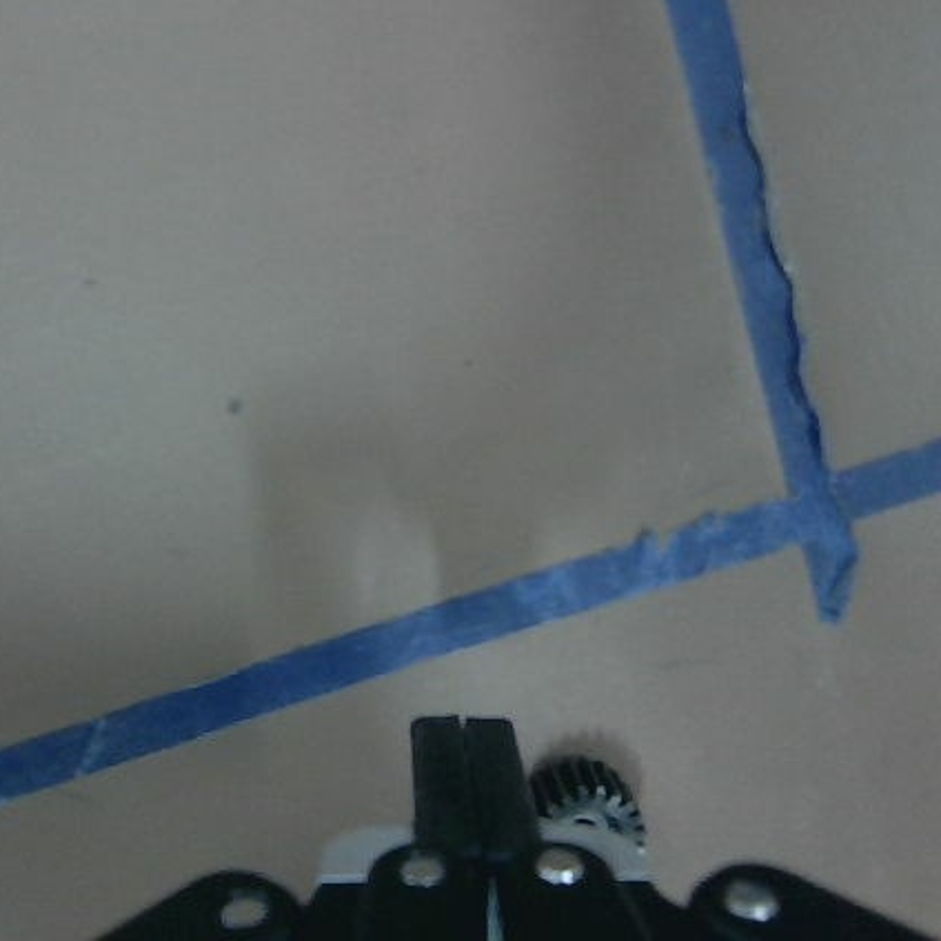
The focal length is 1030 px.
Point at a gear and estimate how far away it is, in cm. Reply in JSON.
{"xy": [575, 786], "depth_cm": 19.3}
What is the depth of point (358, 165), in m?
0.171
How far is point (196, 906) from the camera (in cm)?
10.6
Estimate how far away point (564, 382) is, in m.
0.180
